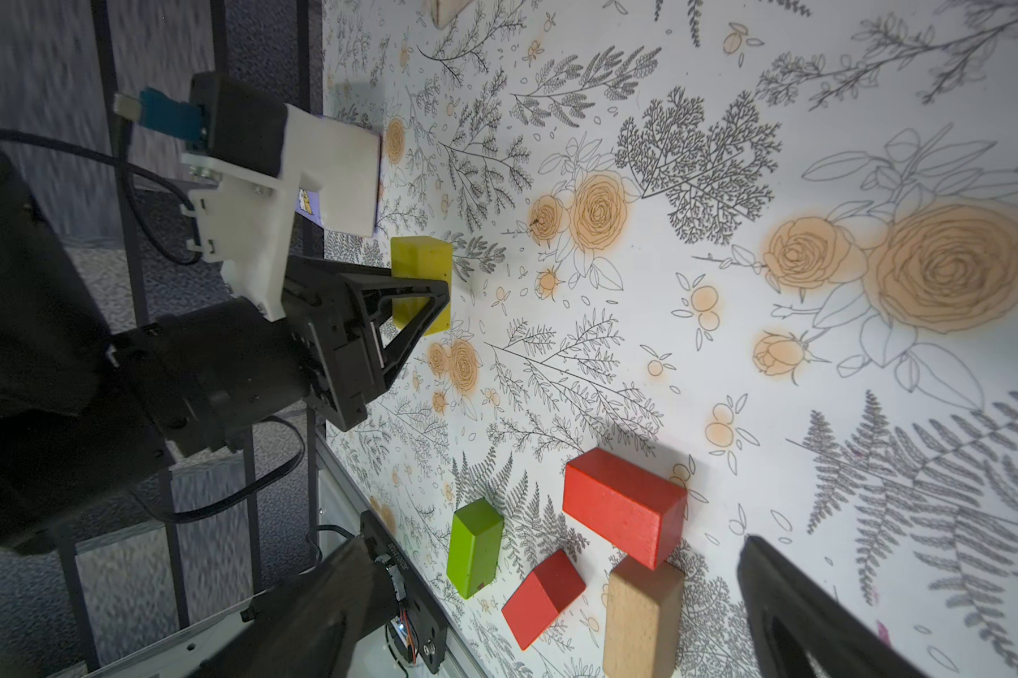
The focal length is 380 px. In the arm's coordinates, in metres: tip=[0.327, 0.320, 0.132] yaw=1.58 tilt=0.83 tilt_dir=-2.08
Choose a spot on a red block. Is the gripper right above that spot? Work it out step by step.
Red block: at (628, 504)
Where the gripper would land: (724, 437)
Error right in the picture ≈ -0.034 m
Error up in the picture ≈ -0.033 m
Picture right, in the arm's axes = (cos(yaw), sin(yaw)) = (cos(1.58), sin(1.58)) = (-0.009, 1.000)
Picture up, in the arm's axes = (-sin(yaw), cos(yaw)) = (-1.000, -0.009)
Move = error right × picture right + error up × picture up = -0.034 × (-0.009, 1.000) + (-0.033) × (-1.000, -0.009) = (0.033, -0.034) m
New position = tip + move = (0.327, 0.320) + (0.033, -0.034) = (0.360, 0.286) m
Distance to move = √(0.033² + (-0.034)²) = 0.047 m
Lined up (within 0.02 m)? 0.047 ≥ 0.02, so no
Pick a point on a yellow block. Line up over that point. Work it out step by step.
Yellow block: at (420, 252)
Where the gripper would land: (724, 437)
Error right in the picture ≈ -0.170 m
Error up in the picture ≈ 0.090 m
Picture right, in the arm's axes = (cos(yaw), sin(yaw)) = (cos(1.58), sin(1.58)) = (-0.009, 1.000)
Picture up, in the arm's axes = (-sin(yaw), cos(yaw)) = (-1.000, -0.009)
Move = error right × picture right + error up × picture up = -0.170 × (-0.009, 1.000) + 0.090 × (-1.000, -0.009) = (-0.088, -0.171) m
New position = tip + move = (0.327, 0.320) + (-0.088, -0.171) = (0.239, 0.149) m
Distance to move = √((-0.088)² + (-0.171)²) = 0.192 m
Already lined up (within 0.02 m)? 0.192 ≥ 0.02, so no
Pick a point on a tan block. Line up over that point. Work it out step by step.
Tan block: at (642, 591)
Where the gripper would land: (724, 437)
Error right in the picture ≈ -0.027 m
Error up in the picture ≈ -0.074 m
Picture right, in the arm's axes = (cos(yaw), sin(yaw)) = (cos(1.58), sin(1.58)) = (-0.009, 1.000)
Picture up, in the arm's axes = (-sin(yaw), cos(yaw)) = (-1.000, -0.009)
Move = error right × picture right + error up × picture up = -0.027 × (-0.009, 1.000) + (-0.074) × (-1.000, -0.009) = (0.074, -0.026) m
New position = tip + move = (0.327, 0.320) + (0.074, -0.026) = (0.401, 0.294) m
Distance to move = √(0.074² + (-0.026)²) = 0.078 m
Already lined up (within 0.02 m)? 0.078 ≥ 0.02, so no
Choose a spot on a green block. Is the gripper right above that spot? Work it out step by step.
Green block: at (477, 521)
Where the gripper would land: (724, 437)
Error right in the picture ≈ -0.177 m
Error up in the picture ≈ -0.101 m
Picture right, in the arm's axes = (cos(yaw), sin(yaw)) = (cos(1.58), sin(1.58)) = (-0.009, 1.000)
Picture up, in the arm's axes = (-sin(yaw), cos(yaw)) = (-1.000, -0.009)
Move = error right × picture right + error up × picture up = -0.177 × (-0.009, 1.000) + (-0.101) × (-1.000, -0.009) = (0.103, -0.176) m
New position = tip + move = (0.327, 0.320) + (0.103, -0.176) = (0.430, 0.144) m
Distance to move = √(0.103² + (-0.176)²) = 0.204 m
Lined up (within 0.02 m)? 0.204 ≥ 0.02, so no
